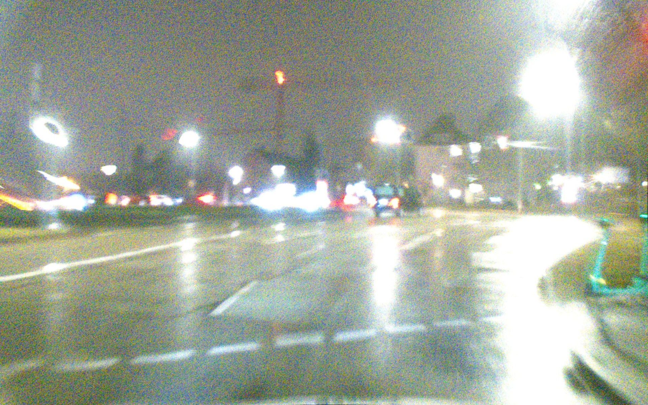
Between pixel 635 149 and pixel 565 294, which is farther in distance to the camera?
pixel 635 149

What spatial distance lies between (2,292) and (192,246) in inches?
276

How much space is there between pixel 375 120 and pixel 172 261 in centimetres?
3559

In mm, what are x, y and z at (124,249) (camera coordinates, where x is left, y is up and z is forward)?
(5312, -1240, 14144)

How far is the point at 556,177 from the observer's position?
46.5 m

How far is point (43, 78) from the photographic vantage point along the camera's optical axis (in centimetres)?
1637

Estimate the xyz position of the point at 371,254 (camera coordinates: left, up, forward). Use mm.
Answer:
(-1031, -1296, 13286)

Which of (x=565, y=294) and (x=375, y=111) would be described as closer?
(x=565, y=294)

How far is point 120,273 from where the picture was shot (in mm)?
10111

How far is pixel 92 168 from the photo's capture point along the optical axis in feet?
89.4

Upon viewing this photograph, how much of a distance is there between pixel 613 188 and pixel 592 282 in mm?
34679

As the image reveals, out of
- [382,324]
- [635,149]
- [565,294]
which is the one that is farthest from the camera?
[635,149]

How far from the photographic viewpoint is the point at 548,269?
10.6 metres

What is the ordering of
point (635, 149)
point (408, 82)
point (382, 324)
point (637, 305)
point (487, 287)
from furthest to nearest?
point (408, 82)
point (635, 149)
point (487, 287)
point (637, 305)
point (382, 324)

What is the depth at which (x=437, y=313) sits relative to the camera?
7209 mm

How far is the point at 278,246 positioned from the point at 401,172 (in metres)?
31.8

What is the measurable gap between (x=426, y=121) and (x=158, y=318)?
40919 mm

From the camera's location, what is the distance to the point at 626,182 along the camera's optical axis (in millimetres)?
38466

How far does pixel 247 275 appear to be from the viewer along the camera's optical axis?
10050 mm

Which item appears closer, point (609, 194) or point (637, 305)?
point (637, 305)

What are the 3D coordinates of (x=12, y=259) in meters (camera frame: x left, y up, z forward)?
(6.68, -1.21, 11.51)

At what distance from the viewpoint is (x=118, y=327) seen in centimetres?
602

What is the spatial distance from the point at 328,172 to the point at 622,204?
72.4 feet
